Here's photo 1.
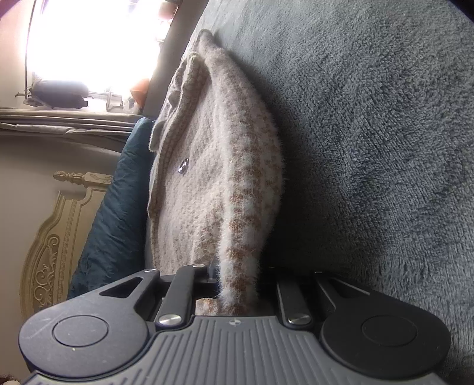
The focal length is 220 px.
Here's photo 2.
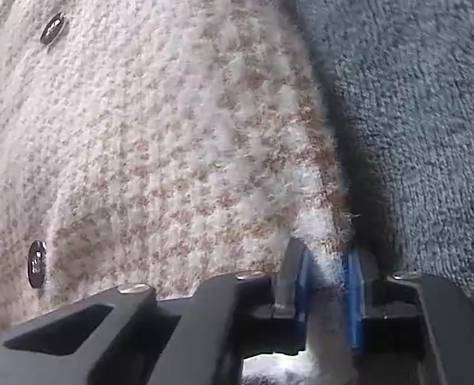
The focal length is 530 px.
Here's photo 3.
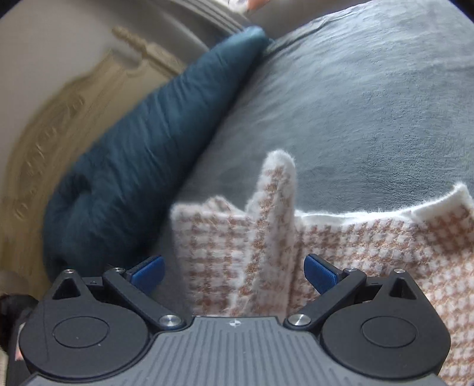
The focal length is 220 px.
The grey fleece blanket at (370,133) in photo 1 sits 3.6 inches from the camera.
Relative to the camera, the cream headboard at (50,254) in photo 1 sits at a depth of 41.6 inches.
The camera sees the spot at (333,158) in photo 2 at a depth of 6.2 inches.
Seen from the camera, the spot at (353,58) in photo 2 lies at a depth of 6.9 inches.
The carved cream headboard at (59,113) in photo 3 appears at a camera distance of 34.1 inches.
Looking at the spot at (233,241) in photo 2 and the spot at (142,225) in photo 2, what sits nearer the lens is the spot at (233,241) in photo 2.
